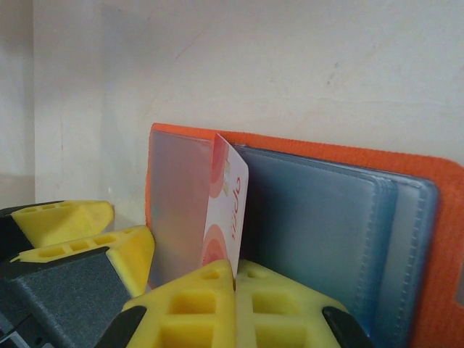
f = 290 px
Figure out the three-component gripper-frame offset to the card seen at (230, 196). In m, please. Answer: Left: 0.001 meters, up: 0.024 meters and forward: 0.011 meters.
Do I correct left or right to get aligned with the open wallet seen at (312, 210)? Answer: Right.
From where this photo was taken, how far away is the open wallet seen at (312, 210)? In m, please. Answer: 0.083 meters.
